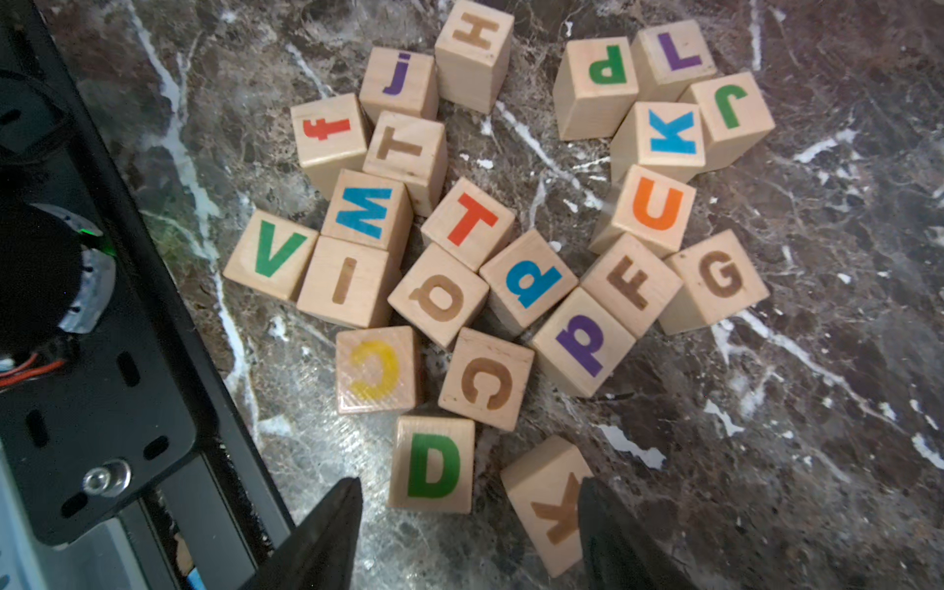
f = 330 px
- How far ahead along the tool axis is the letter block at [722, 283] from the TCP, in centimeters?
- 6.1cm.
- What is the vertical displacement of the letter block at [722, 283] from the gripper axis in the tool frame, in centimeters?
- 3.5cm up.
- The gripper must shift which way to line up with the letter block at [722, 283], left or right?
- Right.
